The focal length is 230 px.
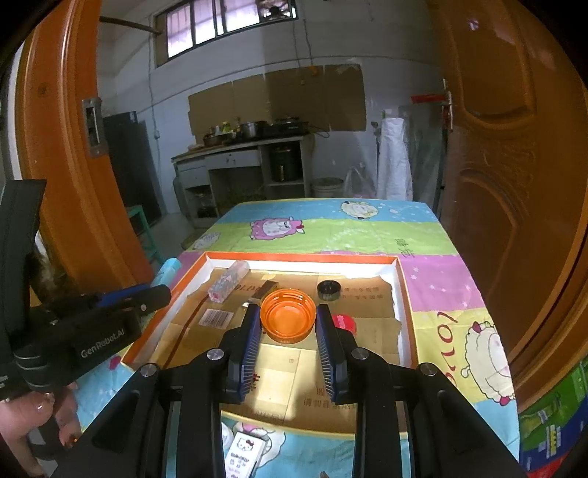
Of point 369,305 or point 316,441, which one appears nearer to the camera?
point 316,441

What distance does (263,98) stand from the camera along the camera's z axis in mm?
1808

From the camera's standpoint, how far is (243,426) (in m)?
0.155

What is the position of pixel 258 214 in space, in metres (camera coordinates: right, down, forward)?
(-0.079, -0.092, 0.563)

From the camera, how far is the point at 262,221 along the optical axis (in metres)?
0.522

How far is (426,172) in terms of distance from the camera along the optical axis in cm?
131.0

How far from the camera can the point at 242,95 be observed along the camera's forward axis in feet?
5.954

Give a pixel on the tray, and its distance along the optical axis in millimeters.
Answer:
(301,256), 325 millimeters

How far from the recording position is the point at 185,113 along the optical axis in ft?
6.548

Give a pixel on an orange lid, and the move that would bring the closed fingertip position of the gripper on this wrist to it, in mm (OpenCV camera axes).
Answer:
[288,315], offset (-2, -3, -11)

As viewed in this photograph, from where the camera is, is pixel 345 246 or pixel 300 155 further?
pixel 300 155

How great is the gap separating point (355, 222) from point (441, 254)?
192mm

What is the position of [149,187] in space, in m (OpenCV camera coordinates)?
(-1.817, -0.828, 2.460)

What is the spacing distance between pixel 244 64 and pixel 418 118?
167.3cm

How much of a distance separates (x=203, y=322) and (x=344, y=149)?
205.1cm

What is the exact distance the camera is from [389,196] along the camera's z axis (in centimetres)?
136.9

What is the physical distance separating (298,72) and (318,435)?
231.5 cm

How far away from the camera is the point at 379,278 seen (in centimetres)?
29.7

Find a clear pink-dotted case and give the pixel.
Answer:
(227,280)

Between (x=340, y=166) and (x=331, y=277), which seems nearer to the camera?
(x=331, y=277)

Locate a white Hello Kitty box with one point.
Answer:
(244, 453)
